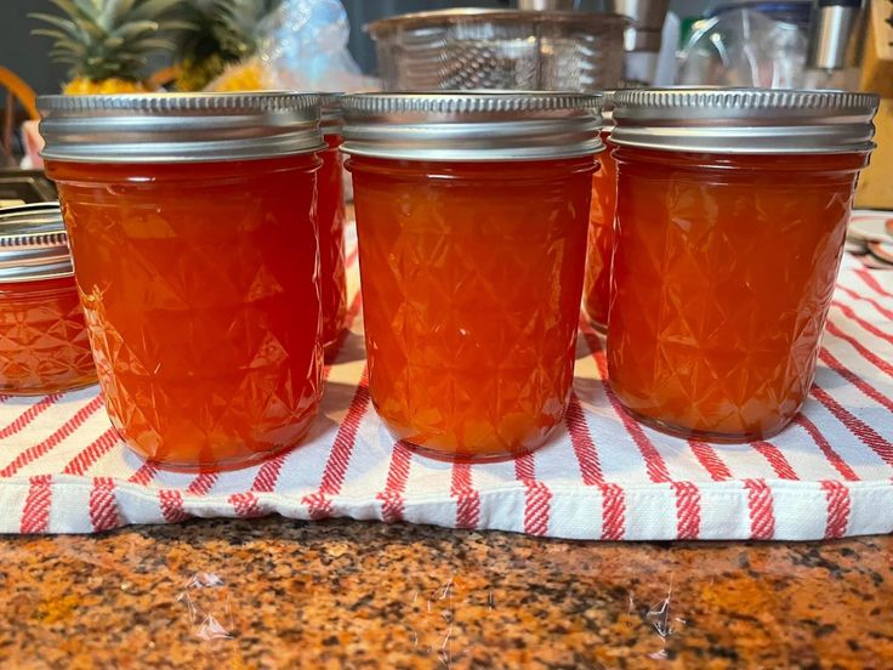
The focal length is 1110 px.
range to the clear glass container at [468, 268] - 29.4 cm.
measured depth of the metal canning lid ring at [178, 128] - 27.1 cm.
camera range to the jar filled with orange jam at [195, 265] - 28.7 cm.
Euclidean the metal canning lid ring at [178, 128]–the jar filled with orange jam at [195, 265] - 3.6 cm.
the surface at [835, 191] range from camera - 29.9 cm.
